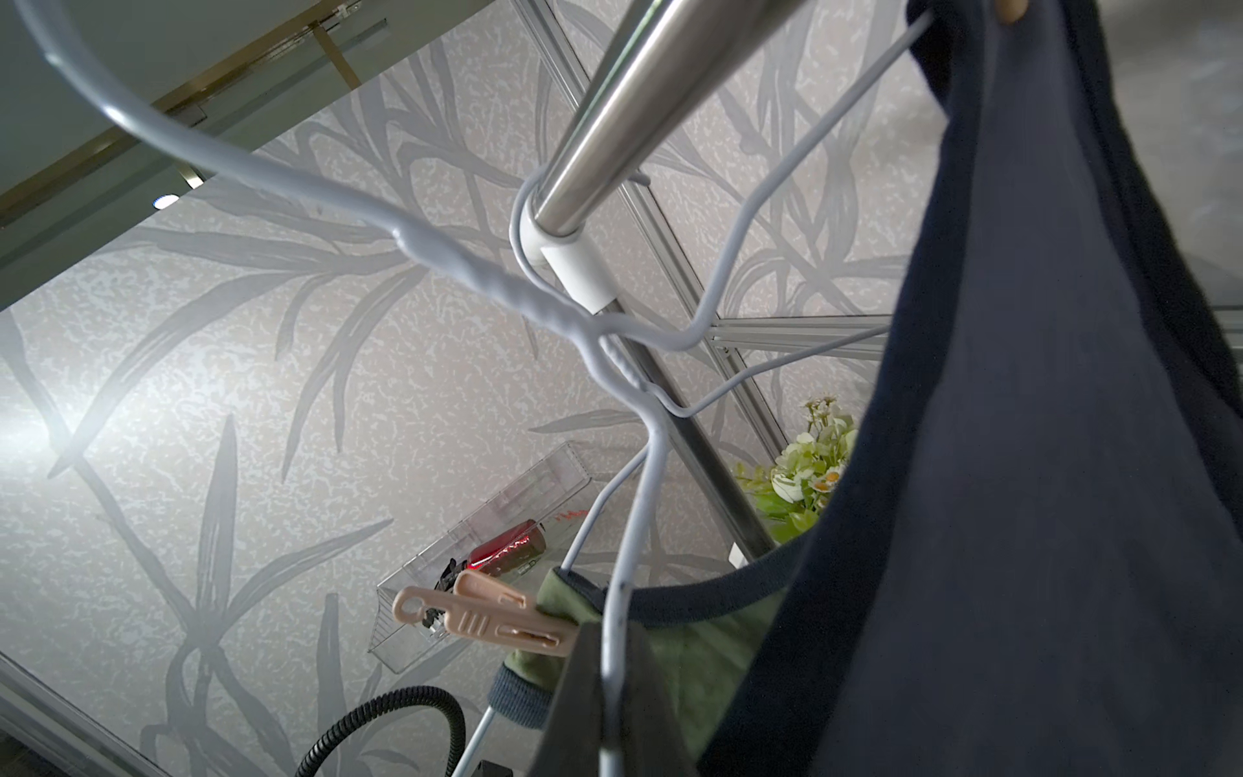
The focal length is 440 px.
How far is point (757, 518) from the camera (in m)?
0.247
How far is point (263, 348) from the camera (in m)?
0.579
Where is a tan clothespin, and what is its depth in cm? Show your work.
Pixel: (498, 619)
Endpoints: (480, 641), (494, 579)
Size in the image = sqrt((494 - 480)^2 + (641 - 579)^2) = 64 px
Actual size ≈ 2.6 cm
Depth = focal length * actual size / size in the image = 440 * 2.6 / 64 = 17.9 cm
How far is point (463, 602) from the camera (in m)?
0.173
